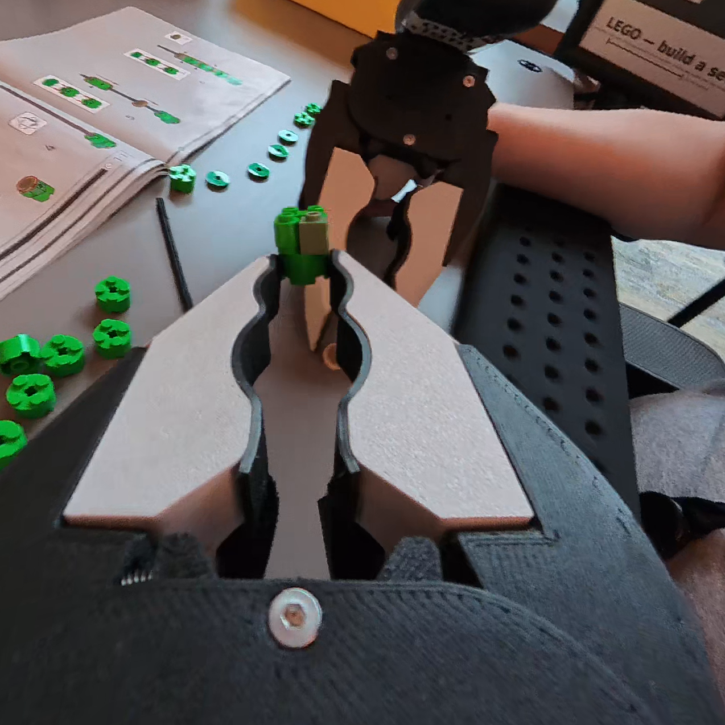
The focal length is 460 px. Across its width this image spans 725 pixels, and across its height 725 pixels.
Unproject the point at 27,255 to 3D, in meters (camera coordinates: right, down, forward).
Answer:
(-0.171, -0.054, 0.209)

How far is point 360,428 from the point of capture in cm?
8.0

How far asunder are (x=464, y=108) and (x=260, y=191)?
14.2cm

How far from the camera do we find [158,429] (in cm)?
7.6

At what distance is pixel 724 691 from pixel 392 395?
0.241m

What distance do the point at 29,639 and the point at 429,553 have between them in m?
0.046

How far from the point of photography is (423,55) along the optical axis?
212 mm

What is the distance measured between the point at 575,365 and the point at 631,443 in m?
0.045

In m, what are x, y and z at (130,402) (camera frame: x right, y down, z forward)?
(-0.042, 0.007, 0.080)

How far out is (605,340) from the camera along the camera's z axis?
29.2 cm

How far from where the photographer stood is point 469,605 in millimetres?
57

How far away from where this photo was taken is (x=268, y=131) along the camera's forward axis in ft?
1.103

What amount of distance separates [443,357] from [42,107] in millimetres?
305

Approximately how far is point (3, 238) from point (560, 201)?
14.76 inches

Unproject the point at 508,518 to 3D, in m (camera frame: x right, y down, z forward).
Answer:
(0.020, 0.021, 0.070)

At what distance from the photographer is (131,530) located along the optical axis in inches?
2.52

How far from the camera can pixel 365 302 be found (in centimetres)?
10.9

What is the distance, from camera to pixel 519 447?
0.261 ft
